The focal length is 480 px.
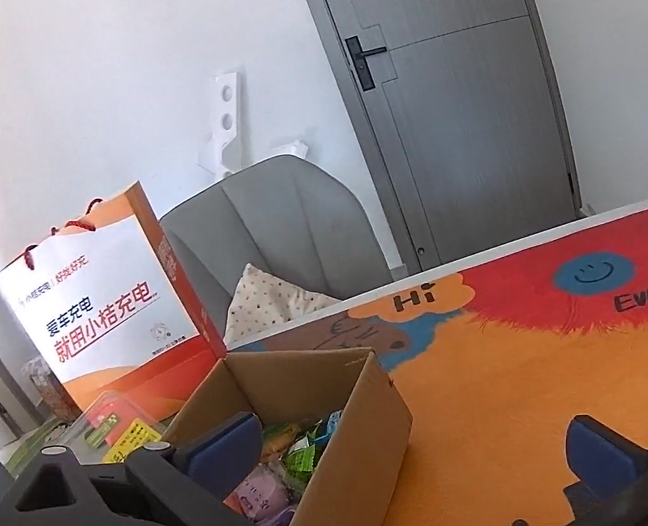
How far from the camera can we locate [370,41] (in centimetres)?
176.1

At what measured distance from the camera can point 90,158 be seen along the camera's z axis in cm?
199.3

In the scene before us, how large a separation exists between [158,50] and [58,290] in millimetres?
1655

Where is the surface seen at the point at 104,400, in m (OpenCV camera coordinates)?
(-0.229, 0.132, 0.439)

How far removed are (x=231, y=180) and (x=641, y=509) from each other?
1.086 meters

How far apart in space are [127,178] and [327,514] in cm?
206.0

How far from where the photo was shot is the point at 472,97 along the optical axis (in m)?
1.815

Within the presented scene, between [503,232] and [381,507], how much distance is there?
1.939 m

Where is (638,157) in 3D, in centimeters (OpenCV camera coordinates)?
(96.9, -35.9, 124.9)

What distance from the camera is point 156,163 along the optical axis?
6.539 feet

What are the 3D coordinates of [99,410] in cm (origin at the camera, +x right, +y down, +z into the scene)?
(-23.2, 14.0, 43.0)

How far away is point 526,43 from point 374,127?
732 millimetres

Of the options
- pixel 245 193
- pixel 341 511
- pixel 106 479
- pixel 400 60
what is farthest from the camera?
pixel 400 60

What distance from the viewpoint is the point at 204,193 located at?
1052 mm

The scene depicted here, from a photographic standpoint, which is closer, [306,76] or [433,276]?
[433,276]

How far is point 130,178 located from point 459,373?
1.952 meters

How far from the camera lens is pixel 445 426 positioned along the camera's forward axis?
1.218 feet

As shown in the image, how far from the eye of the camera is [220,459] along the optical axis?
0.371 feet

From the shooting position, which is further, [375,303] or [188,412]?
[375,303]

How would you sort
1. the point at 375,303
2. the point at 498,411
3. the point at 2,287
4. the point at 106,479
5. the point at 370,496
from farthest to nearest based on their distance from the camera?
the point at 375,303 → the point at 2,287 → the point at 498,411 → the point at 370,496 → the point at 106,479

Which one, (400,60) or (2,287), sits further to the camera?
(400,60)

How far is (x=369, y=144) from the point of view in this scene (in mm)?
1925

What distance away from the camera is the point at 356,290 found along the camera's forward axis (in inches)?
41.95
